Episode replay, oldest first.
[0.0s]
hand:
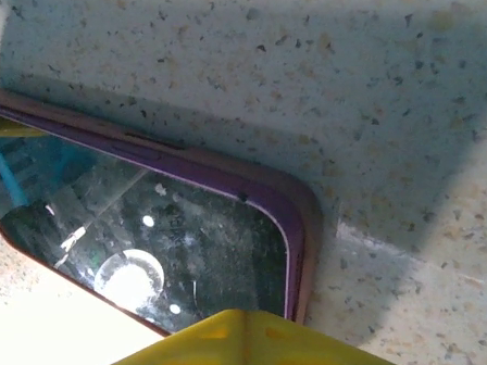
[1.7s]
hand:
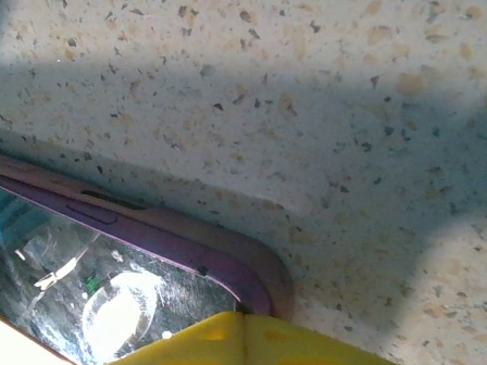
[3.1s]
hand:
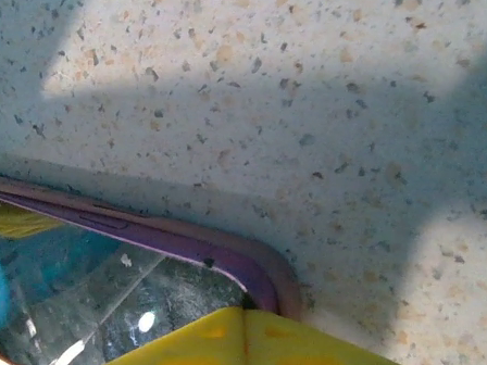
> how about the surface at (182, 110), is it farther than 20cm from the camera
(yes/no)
No
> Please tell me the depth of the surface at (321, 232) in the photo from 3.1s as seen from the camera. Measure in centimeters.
9.7cm
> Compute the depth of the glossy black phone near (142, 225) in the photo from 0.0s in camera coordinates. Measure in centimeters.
13.7cm
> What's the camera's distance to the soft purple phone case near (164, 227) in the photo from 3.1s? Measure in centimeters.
10.9cm
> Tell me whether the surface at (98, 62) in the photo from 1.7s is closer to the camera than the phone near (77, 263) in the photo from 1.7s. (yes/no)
Yes
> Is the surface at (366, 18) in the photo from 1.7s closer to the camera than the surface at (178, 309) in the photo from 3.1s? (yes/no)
Yes
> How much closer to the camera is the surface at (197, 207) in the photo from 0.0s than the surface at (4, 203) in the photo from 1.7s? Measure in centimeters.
2.3cm
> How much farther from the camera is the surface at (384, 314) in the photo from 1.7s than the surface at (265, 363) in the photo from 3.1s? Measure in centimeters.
2.5cm
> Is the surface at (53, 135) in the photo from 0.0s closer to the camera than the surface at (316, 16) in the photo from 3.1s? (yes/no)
No
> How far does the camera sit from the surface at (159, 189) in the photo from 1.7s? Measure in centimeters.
11.4cm
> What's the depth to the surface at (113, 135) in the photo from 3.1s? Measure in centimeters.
12.4cm
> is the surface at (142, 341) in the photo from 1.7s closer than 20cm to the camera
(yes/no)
Yes
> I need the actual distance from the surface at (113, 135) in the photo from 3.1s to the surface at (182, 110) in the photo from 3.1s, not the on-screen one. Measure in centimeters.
2.7cm
